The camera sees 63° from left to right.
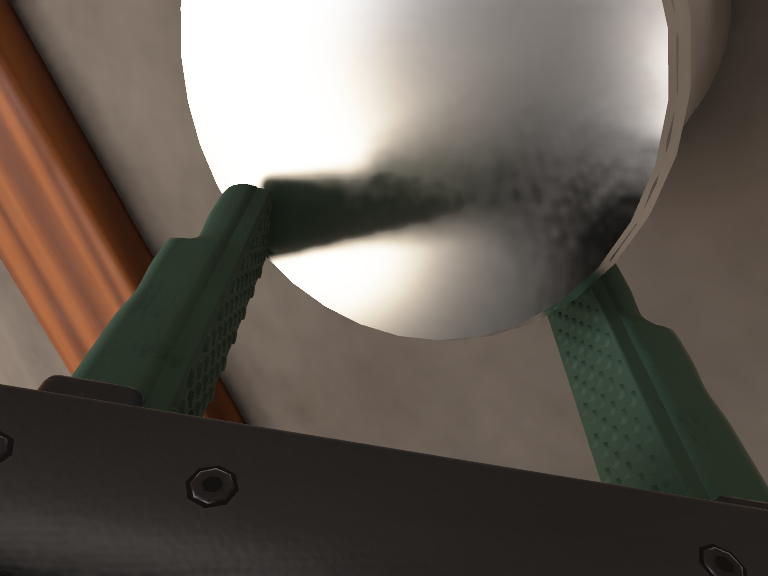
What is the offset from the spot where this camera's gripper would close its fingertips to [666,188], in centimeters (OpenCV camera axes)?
(9.5, -2.8, 7.6)

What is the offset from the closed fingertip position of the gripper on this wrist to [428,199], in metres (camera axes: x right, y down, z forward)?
(0.001, -0.009, -0.028)

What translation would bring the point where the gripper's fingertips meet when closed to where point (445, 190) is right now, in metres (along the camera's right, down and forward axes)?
(0.004, -0.011, -0.031)

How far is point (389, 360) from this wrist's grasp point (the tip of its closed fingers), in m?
0.188

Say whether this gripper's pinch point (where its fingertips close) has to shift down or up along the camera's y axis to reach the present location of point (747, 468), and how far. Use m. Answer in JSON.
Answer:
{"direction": "down", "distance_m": 0.035}

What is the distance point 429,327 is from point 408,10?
0.064 metres

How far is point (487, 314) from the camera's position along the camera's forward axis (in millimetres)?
128

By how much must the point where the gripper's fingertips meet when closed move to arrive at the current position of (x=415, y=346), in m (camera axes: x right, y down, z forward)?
(0.008, 0.038, 0.169)

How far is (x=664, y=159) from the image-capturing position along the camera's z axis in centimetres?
10.1

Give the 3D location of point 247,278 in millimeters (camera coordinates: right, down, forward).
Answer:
(-28, -2, 126)

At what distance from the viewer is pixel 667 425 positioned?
10.0 centimetres

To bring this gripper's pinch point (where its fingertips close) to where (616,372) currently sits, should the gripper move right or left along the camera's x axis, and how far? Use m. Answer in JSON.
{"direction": "right", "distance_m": 0.034}

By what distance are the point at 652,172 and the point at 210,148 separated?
0.099m

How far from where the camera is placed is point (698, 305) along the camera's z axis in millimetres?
240

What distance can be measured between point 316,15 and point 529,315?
0.071m

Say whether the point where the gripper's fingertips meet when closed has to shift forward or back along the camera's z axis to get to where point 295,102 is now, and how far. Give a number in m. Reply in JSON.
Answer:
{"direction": "back", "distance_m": 0.021}

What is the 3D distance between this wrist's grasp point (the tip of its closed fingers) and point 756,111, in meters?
0.135

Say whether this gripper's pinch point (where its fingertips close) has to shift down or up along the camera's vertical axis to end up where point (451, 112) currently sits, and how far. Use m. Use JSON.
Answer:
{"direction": "up", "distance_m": 0.024}

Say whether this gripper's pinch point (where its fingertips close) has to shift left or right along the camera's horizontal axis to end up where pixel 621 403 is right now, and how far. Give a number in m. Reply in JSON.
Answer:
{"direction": "right", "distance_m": 0.034}

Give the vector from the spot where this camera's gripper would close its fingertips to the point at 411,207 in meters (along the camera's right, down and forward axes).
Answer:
(-0.002, -0.008, -0.025)
